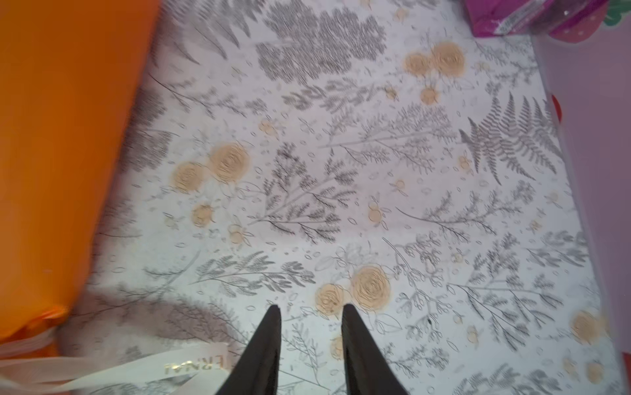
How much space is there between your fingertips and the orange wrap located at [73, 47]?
225 millimetres
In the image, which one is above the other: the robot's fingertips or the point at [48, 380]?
The robot's fingertips
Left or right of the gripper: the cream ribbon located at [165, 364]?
Left
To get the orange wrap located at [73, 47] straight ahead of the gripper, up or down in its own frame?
Up
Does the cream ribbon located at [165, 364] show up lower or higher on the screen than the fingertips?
Lower
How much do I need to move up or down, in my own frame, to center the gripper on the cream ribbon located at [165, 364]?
Down 96 millimetres
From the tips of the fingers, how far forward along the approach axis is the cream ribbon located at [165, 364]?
34 millimetres
